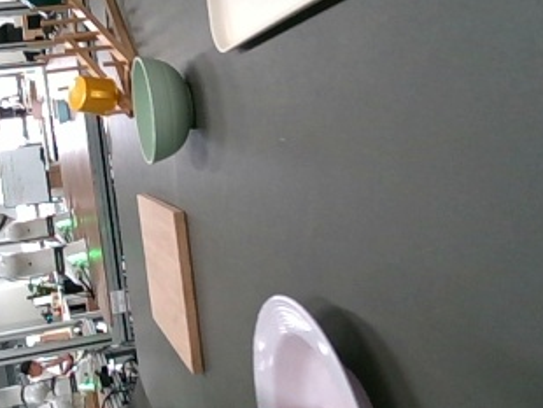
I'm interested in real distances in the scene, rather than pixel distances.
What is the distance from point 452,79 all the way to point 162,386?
1169 millimetres

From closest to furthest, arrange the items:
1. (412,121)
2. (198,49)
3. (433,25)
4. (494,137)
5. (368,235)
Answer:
(494,137)
(433,25)
(412,121)
(368,235)
(198,49)

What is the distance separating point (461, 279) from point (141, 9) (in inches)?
32.52

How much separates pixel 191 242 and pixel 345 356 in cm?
46.4

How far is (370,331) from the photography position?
0.460 meters

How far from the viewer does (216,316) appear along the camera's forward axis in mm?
862

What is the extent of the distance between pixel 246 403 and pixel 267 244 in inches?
9.70

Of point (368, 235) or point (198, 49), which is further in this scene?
point (198, 49)

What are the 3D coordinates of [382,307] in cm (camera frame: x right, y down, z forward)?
(6.9, 6.5, 43.9)

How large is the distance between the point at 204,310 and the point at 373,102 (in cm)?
57.5

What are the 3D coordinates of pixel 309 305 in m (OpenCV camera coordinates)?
(0.029, 0.082, 0.557)

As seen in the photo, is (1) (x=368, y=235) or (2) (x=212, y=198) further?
(2) (x=212, y=198)

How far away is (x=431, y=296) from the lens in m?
0.383

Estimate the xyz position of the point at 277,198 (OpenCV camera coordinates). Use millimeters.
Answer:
(4, -5, 590)

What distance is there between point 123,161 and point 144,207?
0.279 metres

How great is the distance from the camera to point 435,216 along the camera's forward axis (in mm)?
367

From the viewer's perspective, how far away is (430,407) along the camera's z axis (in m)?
0.401

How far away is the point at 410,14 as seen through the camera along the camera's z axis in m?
0.360

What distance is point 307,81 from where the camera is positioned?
1.622 ft

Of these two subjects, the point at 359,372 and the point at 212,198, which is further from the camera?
the point at 212,198

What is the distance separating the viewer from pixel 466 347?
358 mm

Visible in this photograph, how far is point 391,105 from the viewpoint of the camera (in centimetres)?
39.3

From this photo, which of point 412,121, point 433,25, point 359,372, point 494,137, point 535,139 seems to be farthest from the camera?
point 359,372
